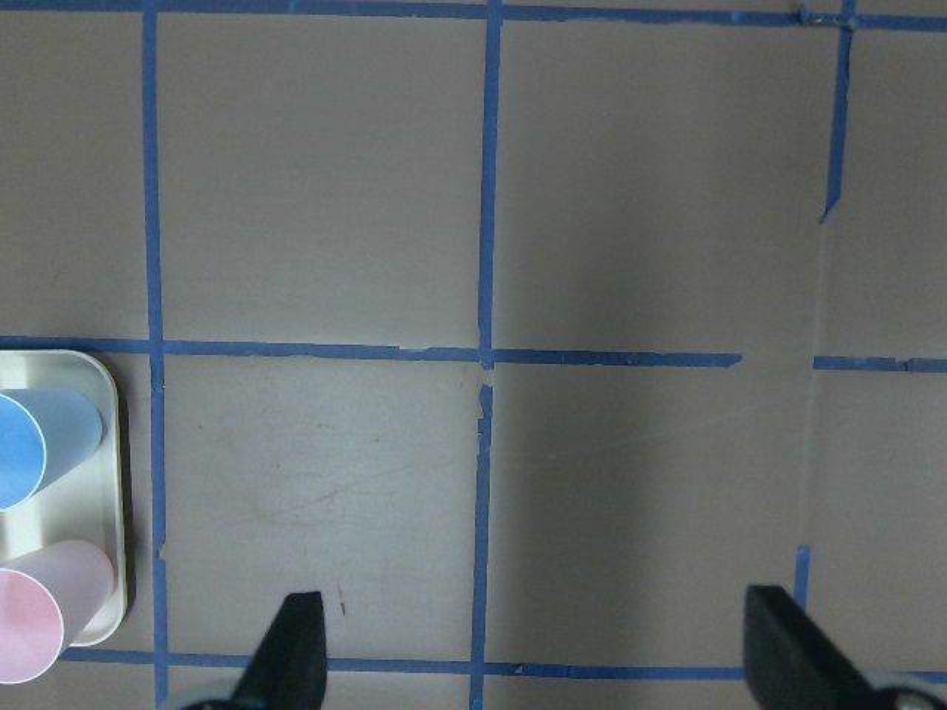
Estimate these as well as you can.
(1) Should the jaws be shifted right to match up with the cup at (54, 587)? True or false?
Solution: false
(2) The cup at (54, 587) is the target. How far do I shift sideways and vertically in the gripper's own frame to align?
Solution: 28 centimeters left; 12 centimeters down
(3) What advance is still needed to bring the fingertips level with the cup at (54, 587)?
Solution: about 26 centimeters
